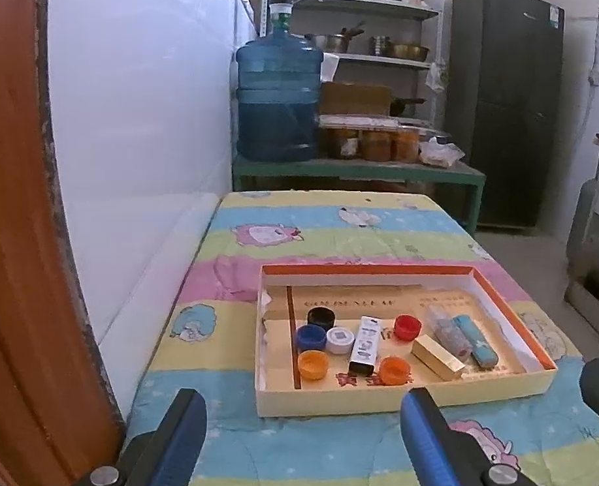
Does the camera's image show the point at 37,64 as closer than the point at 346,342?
Yes

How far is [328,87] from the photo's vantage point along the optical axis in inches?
49.83

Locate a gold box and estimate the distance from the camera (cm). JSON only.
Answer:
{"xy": [438, 357], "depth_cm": 37.1}

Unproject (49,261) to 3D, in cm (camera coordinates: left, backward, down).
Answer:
(16.0, -22.1, 0.7)

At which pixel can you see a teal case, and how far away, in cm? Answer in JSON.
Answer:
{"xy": [477, 341], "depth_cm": 40.3}

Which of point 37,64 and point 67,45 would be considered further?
point 67,45

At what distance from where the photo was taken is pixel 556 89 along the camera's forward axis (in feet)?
6.256

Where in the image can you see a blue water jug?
(275, 99)

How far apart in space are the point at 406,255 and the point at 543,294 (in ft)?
4.435

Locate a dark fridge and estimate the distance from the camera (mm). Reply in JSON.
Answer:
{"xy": [505, 110], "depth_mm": 1986}

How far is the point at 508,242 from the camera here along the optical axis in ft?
6.999

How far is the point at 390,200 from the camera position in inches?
36.04

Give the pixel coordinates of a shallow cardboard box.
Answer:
(518, 315)

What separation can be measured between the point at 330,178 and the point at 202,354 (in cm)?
105.4

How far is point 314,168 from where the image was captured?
120.3cm

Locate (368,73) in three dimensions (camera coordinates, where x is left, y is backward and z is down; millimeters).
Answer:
(-413, -2297, -1055)

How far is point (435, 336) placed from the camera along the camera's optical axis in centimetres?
42.9

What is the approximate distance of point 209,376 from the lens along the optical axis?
1.196 feet

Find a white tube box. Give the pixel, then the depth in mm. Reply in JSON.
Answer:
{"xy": [364, 343], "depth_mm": 397}

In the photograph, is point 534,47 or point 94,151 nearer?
point 94,151

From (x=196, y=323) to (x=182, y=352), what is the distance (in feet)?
0.180

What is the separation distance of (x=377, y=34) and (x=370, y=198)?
1.841 meters

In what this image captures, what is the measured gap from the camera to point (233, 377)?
365 mm
